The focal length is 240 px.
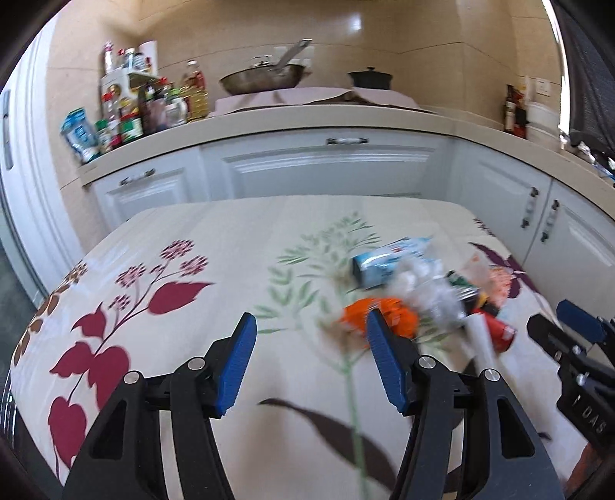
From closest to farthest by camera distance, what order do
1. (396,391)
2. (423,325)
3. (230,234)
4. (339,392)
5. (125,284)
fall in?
1. (396,391)
2. (339,392)
3. (423,325)
4. (125,284)
5. (230,234)

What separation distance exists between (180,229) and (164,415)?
1.060ft

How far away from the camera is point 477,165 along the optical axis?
1.882 feet

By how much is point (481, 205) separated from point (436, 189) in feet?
0.618

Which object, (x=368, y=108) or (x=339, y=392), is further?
(x=368, y=108)

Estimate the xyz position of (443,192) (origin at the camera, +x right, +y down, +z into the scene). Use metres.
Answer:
(0.496, -0.244, 0.756)

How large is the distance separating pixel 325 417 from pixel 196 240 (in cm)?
30.5

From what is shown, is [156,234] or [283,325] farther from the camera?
[156,234]

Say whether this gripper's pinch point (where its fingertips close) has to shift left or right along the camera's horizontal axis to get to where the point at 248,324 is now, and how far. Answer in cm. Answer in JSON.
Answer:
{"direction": "left", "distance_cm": 3.0}

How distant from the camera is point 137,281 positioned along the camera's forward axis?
0.254 m

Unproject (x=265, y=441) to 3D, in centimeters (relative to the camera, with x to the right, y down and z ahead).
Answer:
(-3.0, 11.9, 11.7)

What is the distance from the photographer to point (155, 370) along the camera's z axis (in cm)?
15.4

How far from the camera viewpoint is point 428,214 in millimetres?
366

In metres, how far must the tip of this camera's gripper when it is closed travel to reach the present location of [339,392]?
0.066

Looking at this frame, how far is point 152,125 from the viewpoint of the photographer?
1.628ft

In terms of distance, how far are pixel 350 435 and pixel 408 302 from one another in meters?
0.107

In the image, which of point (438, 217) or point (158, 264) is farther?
point (438, 217)

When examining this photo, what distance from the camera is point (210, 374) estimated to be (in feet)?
0.236

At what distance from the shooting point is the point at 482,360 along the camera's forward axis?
133 millimetres

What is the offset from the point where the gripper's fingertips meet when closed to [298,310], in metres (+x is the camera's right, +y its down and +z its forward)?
(-0.011, 0.013, 0.082)

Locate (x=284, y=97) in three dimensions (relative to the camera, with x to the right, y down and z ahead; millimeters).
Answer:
(-78, -471, 570)

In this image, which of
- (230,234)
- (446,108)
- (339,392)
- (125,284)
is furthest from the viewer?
(446,108)

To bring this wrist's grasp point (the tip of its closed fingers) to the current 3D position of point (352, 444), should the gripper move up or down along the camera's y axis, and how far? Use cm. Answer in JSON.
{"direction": "down", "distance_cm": 8.4}

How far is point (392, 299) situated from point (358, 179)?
56.8cm

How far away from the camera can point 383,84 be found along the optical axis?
711 millimetres

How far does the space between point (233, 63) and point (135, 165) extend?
0.720 m

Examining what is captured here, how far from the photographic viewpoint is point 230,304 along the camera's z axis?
0.221m
